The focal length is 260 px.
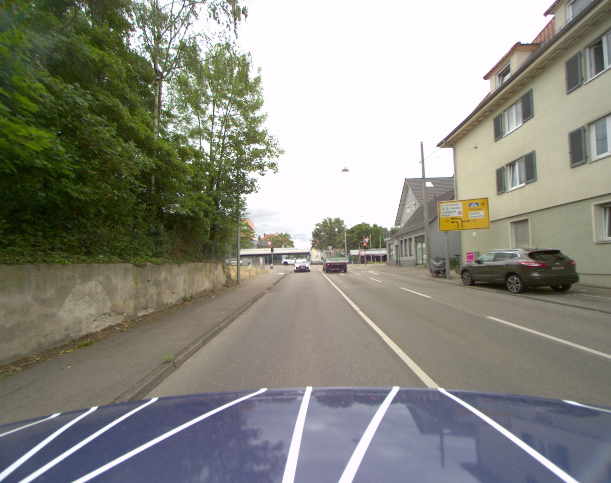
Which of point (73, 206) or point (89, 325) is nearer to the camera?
point (73, 206)

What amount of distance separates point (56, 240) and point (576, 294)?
14.4 m

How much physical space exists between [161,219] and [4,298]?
5381 millimetres

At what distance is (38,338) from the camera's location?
4222 millimetres

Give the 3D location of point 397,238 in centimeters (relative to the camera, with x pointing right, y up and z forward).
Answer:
(1060, 29, 2966)

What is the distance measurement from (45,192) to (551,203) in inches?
636

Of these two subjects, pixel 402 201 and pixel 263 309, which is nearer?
pixel 263 309

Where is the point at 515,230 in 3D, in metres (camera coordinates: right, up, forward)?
(10.73, 0.54, 13.02)

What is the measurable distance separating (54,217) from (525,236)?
17053 millimetres

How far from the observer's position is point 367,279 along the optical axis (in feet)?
56.2

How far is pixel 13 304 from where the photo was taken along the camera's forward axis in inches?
156

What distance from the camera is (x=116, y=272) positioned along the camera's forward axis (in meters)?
6.13

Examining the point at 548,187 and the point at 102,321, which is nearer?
the point at 102,321

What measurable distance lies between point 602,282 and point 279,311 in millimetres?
11534

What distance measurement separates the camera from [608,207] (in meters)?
8.97

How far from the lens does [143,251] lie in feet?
24.3

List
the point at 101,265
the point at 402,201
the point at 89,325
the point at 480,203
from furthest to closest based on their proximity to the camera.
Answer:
the point at 402,201 > the point at 480,203 > the point at 101,265 > the point at 89,325

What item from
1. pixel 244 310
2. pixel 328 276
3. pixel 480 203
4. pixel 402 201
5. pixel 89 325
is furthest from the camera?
pixel 402 201

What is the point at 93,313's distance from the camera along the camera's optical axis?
5.38 m

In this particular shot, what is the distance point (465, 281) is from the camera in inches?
461

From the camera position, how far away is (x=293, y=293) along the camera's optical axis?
11850 millimetres

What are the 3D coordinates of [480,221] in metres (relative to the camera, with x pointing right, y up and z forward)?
(9.48, 1.01, 13.84)

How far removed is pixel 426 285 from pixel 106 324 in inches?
500
